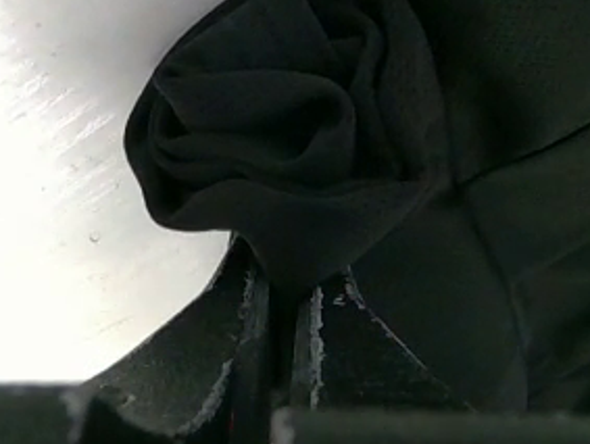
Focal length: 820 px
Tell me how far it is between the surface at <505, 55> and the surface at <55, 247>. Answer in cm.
9.9 centimetres

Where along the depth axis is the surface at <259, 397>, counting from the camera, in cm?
8.1 centimetres

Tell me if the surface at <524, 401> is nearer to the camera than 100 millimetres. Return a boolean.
false

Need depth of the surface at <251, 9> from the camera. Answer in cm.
13.4 centimetres

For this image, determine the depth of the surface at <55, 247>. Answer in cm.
17.2 centimetres

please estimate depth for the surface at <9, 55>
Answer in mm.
137 millimetres

